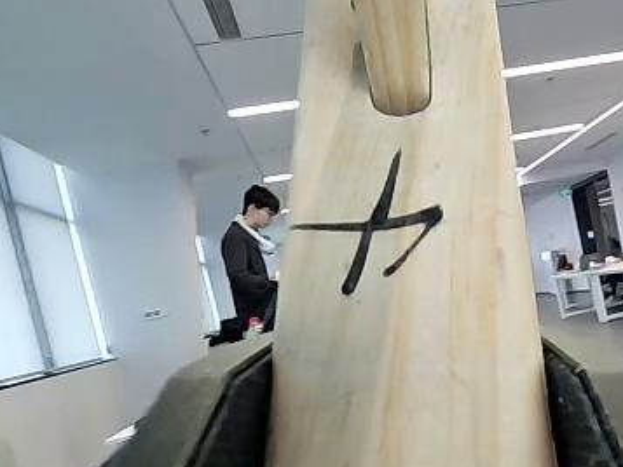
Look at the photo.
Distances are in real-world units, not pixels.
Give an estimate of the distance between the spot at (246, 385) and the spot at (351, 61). approx. 6cm
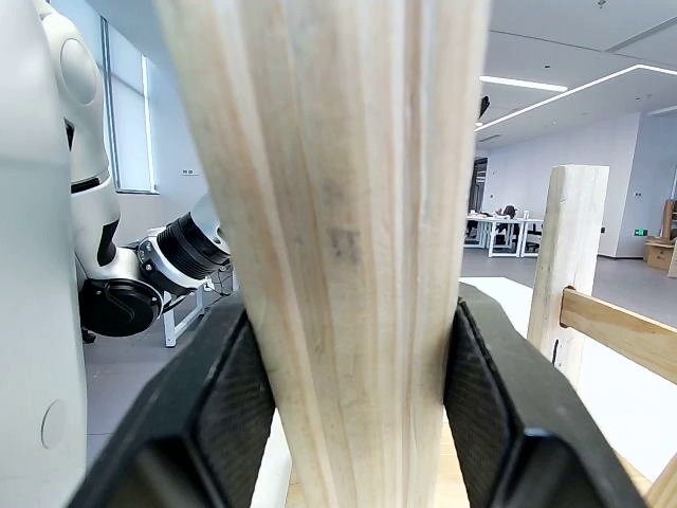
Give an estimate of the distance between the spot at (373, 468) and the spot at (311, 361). approx. 4cm
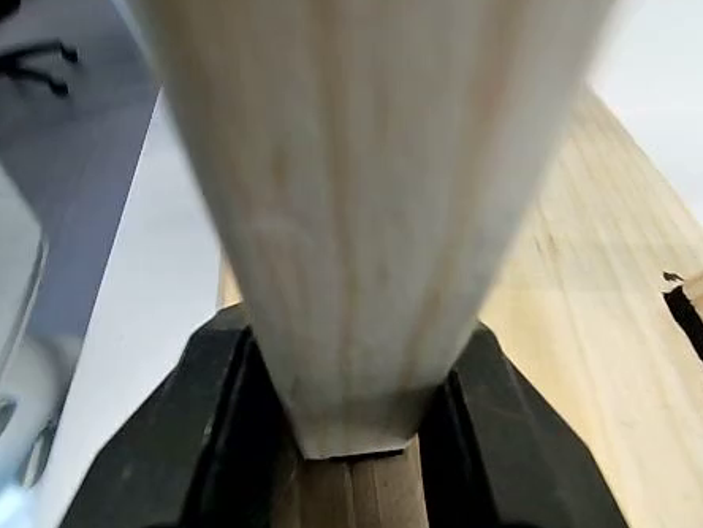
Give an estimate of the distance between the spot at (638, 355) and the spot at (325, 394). approx. 9cm
